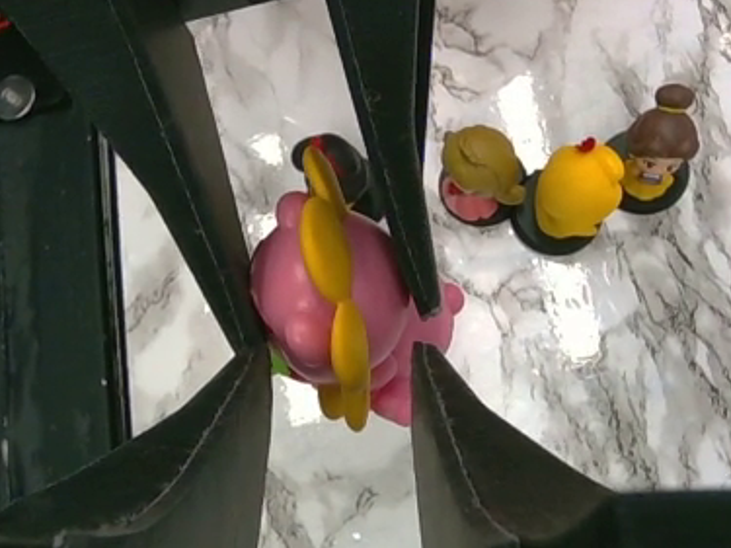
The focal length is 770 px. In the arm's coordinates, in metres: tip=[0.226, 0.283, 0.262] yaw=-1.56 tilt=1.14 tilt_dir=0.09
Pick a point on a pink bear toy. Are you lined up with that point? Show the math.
Pink bear toy: pixel (295, 313)
Going straight down, the gripper lands at: (340, 360)
Gap right in the image ≈ -0.007 m
Gap up in the image ≈ 0.008 m
Image right, in the arm's axes = (cos(yaw), sin(yaw)) = (cos(-1.56), sin(-1.56)) = (0.011, -1.000)
Image up, in the arm's axes = (-sin(yaw), cos(yaw)) = (1.000, 0.011)
Move = gap right · image right + gap up · image up = -0.007 · (0.011, -1.000) + 0.008 · (1.000, 0.011) = (0.008, 0.007) m
New position = tip + move = (0.226, 0.283) + (0.008, 0.007) = (0.234, 0.290) m
Distance to move = √(0.008² + 0.007²) = 0.011 m
Lined up (within 0.02 m)? 0.011 < 0.02, so yes
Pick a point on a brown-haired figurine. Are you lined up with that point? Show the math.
Brown-haired figurine: pixel (659, 147)
Going straight down, the gripper lands at: (340, 360)
Gap right in the image ≈ 0.107 m
Gap up in the image ≈ 0.118 m
Image right, in the arm's axes = (cos(yaw), sin(yaw)) = (cos(-1.56), sin(-1.56)) = (0.011, -1.000)
Image up, in the arm's axes = (-sin(yaw), cos(yaw)) = (1.000, 0.011)
Move = gap right · image right + gap up · image up = 0.107 · (0.011, -1.000) + 0.118 · (1.000, 0.011) = (0.119, -0.106) m
New position = tip + move = (0.226, 0.283) + (0.119, -0.106) = (0.345, 0.177) m
Distance to move = √(0.119² + (-0.106)²) = 0.159 m
Lined up (within 0.02 m)? 0.159 ≥ 0.02, so no
